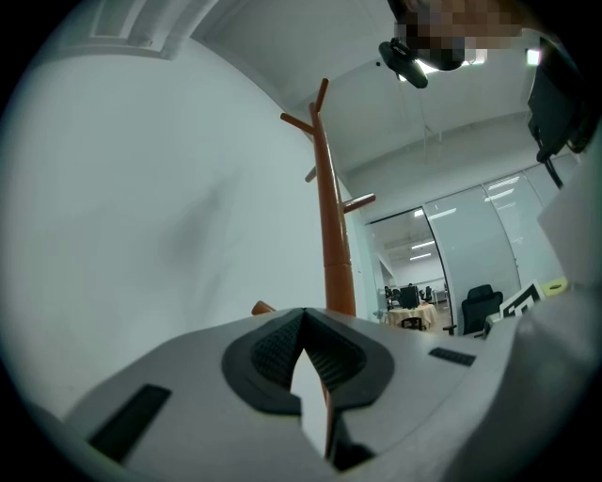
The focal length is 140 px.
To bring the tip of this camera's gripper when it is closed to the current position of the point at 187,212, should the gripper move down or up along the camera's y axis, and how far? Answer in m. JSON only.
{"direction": "up", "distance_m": 0.117}

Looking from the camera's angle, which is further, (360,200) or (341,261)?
(360,200)

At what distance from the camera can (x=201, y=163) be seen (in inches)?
12.82

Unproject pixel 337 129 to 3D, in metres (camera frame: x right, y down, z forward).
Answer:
(0.521, -1.577, 1.705)

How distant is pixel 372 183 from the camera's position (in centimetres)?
234.3

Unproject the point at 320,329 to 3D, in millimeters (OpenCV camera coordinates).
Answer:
(13, 60, 84)

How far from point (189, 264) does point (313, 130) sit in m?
0.38

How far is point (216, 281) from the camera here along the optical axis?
0.973ft

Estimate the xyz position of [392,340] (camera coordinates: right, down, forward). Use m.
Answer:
(0.046, 0.050, 0.055)

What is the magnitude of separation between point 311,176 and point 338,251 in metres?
0.21

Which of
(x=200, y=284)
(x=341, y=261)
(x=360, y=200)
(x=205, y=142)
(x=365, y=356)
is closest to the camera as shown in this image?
(x=365, y=356)

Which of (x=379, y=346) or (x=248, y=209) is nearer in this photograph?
(x=379, y=346)

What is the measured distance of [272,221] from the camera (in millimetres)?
503

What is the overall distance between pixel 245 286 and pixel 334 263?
0.29 metres

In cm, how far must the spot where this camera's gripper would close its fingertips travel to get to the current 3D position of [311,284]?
49.7

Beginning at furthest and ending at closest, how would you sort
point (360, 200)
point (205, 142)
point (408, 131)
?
1. point (408, 131)
2. point (205, 142)
3. point (360, 200)

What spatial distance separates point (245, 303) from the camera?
336mm

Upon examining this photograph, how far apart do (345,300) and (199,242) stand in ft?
1.06

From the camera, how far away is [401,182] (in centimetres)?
200.1

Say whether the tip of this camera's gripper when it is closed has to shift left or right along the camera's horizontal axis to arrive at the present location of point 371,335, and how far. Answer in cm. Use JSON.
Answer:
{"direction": "right", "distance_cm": 2.9}

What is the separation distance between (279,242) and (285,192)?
250 mm

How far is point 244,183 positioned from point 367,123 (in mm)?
2162

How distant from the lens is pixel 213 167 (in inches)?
14.06

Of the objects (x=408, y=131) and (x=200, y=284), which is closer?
(x=200, y=284)

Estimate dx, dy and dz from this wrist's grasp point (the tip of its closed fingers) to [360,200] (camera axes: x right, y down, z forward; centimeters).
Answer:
(8.3, -11.3, 9.3)

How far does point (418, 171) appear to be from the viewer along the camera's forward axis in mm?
1830

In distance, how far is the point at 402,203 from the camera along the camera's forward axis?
1975mm
